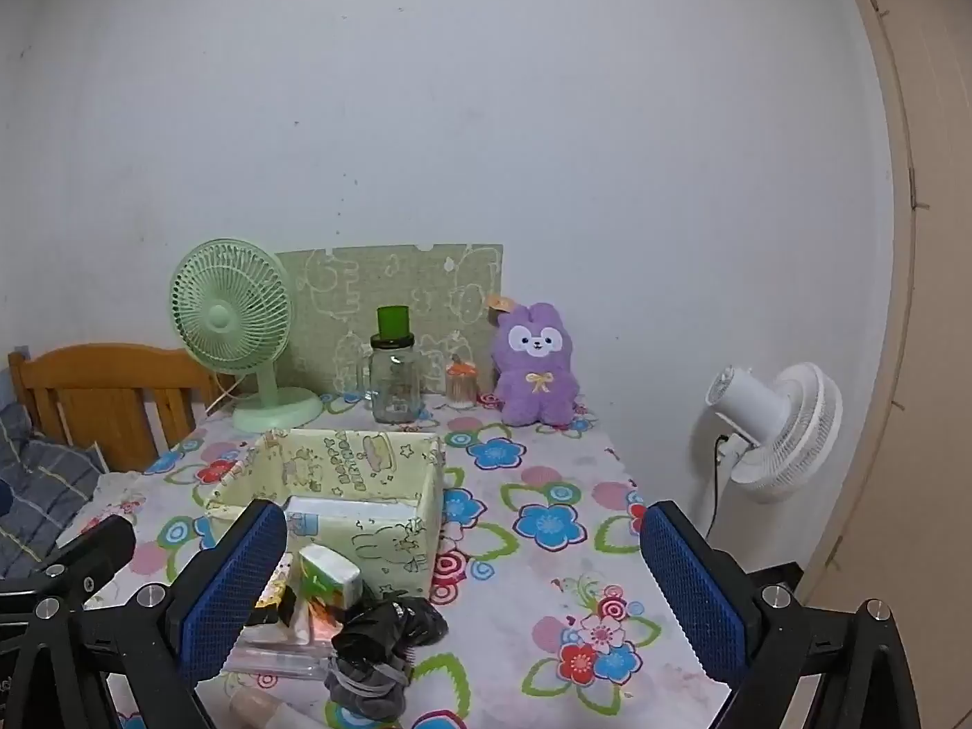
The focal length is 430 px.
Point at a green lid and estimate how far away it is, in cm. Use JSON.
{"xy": [394, 315], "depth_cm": 65.9}
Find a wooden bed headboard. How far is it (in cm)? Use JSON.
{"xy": [101, 387], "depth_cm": 81.2}
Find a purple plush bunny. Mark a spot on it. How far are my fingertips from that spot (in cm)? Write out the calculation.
Where the fingertips would meet: at (465, 500), depth: about 12.9 cm
Purple plush bunny: at (536, 387), depth: about 67.6 cm
Ahead = object depth - fingertip depth = 67.6 - 12.9 = 54.7 cm
Right of the fingertips: about 11.7 cm
Down from the fingertips: about -2.9 cm
Total distance = sqrt(ahead^2 + right^2 + down^2) = sqrt(54.7^2 + 11.7^2 + (-2.9)^2) = 56.0 cm
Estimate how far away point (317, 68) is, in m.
0.622
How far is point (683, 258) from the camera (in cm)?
73.6
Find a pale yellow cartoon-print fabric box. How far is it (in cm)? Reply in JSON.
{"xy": [390, 472], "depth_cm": 45.6}
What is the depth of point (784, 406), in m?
0.630
